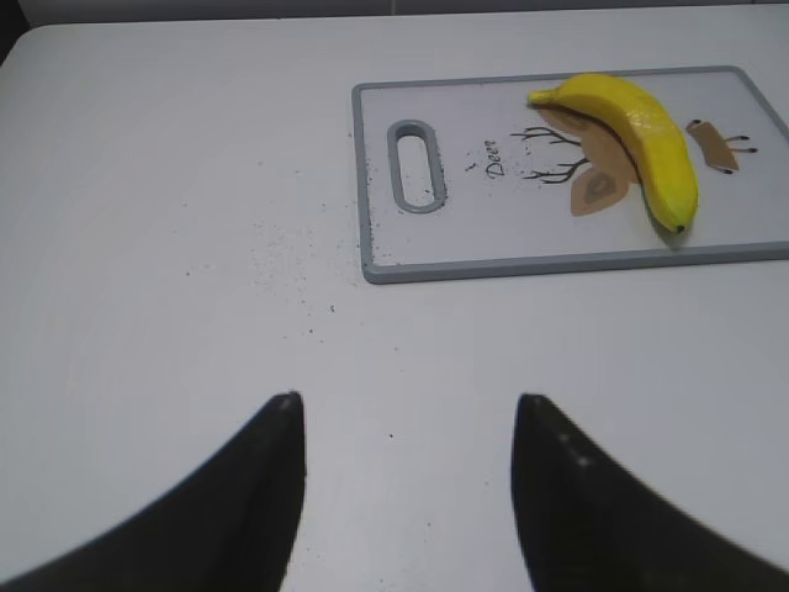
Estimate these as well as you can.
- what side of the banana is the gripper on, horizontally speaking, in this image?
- left
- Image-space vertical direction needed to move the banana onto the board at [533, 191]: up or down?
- down
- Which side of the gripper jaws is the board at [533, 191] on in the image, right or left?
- right
